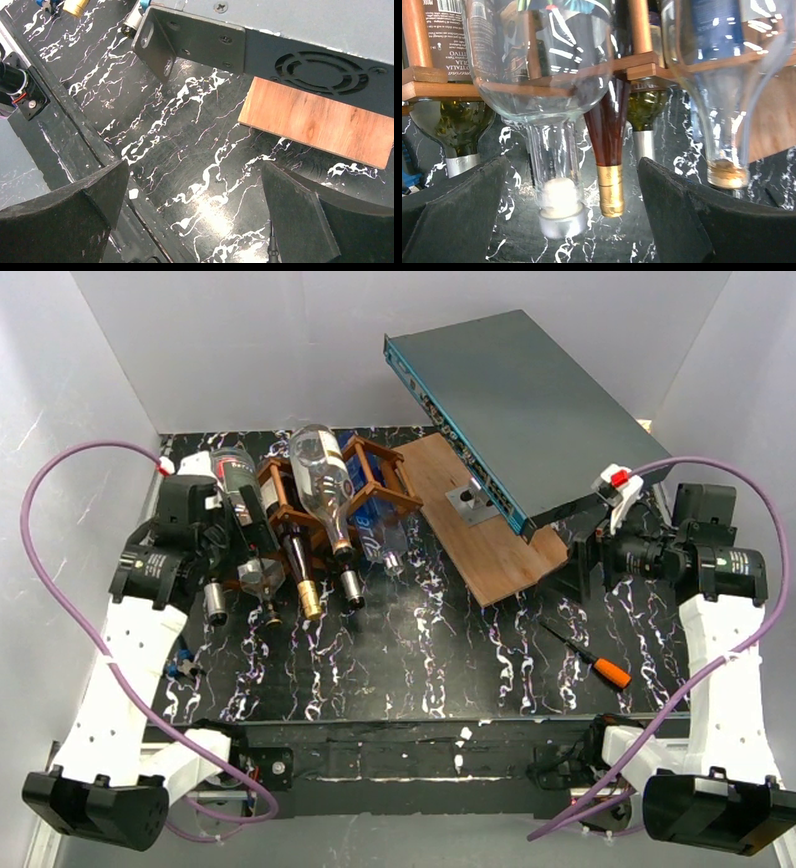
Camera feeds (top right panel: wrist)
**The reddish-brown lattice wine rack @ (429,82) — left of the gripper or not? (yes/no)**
Yes.

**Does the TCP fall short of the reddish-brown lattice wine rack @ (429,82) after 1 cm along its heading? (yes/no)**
Yes.

